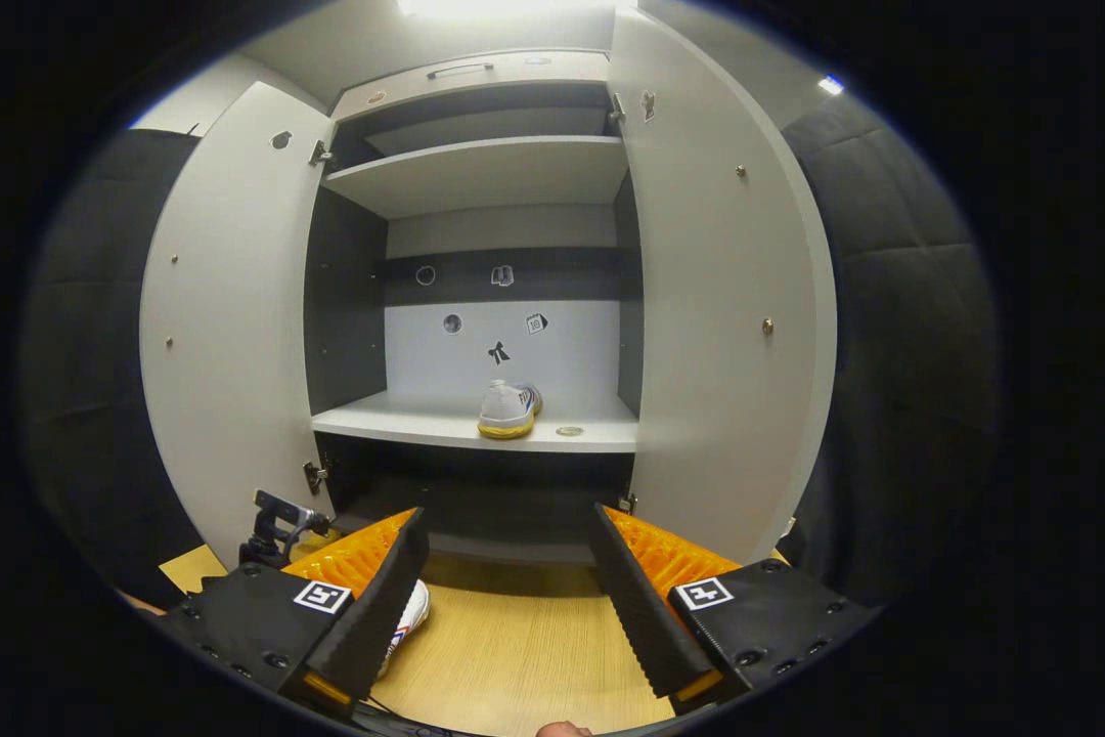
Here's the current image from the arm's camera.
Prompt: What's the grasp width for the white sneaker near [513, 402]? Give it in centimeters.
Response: It measures about 6.6cm.

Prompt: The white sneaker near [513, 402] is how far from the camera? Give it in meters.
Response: 0.379m.

